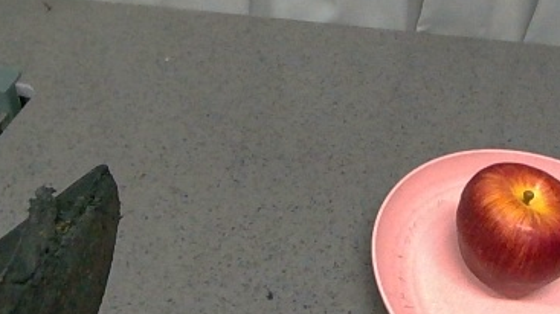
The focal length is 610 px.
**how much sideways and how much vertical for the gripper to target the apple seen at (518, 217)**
Right: 12.0 cm, then down: 19.8 cm.

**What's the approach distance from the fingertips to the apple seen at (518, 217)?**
20.3 cm.

